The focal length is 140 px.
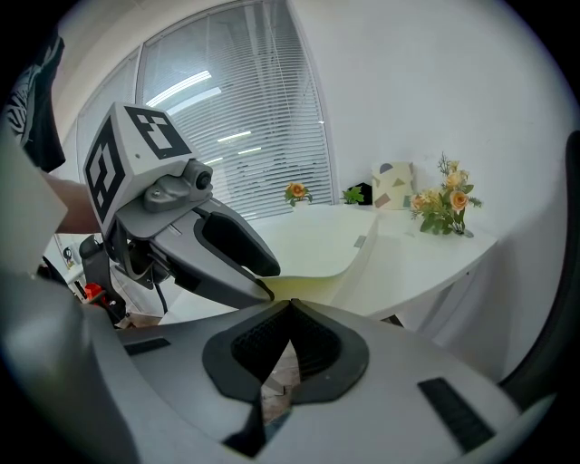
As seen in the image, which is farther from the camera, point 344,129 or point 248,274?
point 344,129

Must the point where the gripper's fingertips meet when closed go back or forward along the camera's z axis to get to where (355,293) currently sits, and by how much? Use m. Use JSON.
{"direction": "forward", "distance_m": 0.069}

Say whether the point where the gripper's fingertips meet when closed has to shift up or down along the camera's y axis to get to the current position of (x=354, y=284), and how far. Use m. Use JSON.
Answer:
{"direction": "down", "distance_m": 0.029}

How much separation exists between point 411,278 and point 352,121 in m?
0.728

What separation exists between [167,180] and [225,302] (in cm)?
10.5

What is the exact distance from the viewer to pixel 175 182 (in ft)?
0.284

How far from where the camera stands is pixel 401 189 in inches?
16.75

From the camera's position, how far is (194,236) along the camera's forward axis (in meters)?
0.089

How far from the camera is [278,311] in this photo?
8.8 cm

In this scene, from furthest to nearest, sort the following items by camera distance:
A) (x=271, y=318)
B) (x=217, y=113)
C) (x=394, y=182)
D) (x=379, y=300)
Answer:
(x=217, y=113)
(x=394, y=182)
(x=379, y=300)
(x=271, y=318)

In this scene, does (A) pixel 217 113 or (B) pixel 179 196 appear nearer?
(B) pixel 179 196

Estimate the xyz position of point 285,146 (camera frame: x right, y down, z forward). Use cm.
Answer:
(-2.6, -41.6, 61.2)

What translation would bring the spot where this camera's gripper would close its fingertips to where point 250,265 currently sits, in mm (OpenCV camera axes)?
(-38, -14, 40)

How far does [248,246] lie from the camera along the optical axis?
14.1 cm

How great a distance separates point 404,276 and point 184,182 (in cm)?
30.3

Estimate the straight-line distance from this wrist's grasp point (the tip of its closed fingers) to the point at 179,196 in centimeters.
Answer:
11.2

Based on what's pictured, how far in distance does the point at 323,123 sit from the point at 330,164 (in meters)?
0.207

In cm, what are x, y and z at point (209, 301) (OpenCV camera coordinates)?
(-14.1, 12.2, 20.1)

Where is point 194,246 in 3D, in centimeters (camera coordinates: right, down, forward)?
(-6.7, 1.1, 8.3)

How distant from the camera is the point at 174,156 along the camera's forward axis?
0.079m

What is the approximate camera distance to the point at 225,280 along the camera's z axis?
0.084m

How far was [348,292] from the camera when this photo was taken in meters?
0.179

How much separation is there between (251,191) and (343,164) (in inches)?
19.17

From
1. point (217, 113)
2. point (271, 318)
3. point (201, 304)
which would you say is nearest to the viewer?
point (271, 318)

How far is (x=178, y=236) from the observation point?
0.254ft

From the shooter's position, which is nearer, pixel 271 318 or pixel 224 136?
pixel 271 318

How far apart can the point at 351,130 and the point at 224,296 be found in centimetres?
79.6
